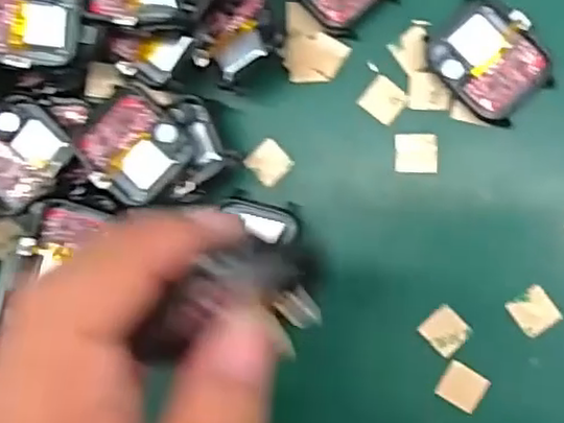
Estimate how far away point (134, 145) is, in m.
0.265
